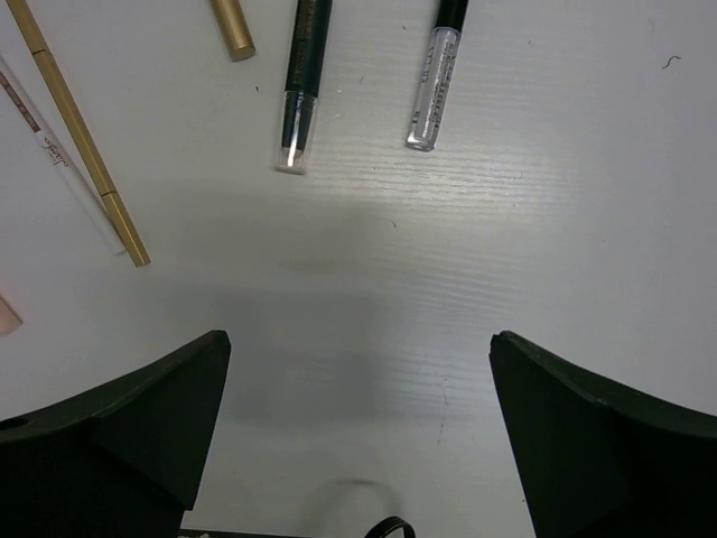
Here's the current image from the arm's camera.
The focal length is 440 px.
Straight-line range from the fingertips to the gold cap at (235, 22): sixteen centimetres.
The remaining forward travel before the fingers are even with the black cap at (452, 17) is fifteen centimetres.
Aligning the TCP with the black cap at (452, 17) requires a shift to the right.
